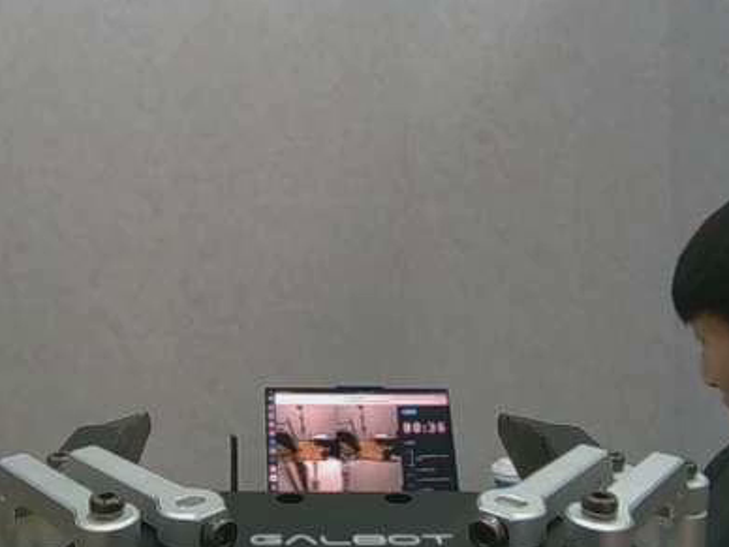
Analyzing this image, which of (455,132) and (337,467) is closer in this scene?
(337,467)

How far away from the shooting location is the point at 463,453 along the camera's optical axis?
60.67 inches

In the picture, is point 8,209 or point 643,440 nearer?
point 8,209

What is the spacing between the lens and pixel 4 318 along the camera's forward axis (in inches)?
51.60

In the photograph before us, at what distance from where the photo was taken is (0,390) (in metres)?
1.300

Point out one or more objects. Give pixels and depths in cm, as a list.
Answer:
- laptop (363, 437): 128.9 cm

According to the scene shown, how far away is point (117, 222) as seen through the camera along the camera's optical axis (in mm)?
1380

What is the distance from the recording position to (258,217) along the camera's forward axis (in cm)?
145.8

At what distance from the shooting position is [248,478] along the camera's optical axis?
1410mm

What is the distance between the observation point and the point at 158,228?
140.2cm

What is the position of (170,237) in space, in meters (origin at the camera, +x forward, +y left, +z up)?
(1.407, 0.380, 0.070)

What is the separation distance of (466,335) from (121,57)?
2.956 feet

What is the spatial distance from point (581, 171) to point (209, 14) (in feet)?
2.855

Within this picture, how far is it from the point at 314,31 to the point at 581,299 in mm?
810

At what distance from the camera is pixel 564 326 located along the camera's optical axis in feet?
5.336

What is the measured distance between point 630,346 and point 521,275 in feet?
0.971

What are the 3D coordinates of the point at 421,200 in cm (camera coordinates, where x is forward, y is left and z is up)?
(155.7, -11.7, 15.5)

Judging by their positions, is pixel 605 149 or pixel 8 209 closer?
pixel 8 209
